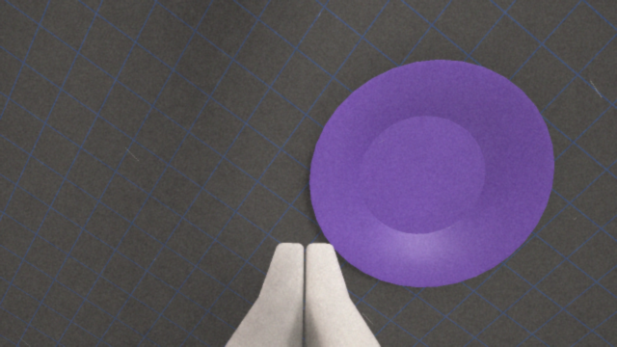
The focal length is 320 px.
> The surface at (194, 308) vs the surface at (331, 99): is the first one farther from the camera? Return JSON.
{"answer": true}
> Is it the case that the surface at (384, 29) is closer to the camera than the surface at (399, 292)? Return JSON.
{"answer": true}
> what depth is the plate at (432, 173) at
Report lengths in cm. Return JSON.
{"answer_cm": 20.2}
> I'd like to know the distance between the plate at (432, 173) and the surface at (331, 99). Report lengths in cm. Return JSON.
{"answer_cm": 8.0}
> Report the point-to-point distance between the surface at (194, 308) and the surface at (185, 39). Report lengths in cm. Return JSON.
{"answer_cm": 19.8}
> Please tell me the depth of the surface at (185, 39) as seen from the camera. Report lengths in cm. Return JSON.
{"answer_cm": 19.6}
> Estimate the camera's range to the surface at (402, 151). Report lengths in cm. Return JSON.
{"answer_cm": 20.0}
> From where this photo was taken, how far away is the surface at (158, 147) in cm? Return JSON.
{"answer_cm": 21.7}
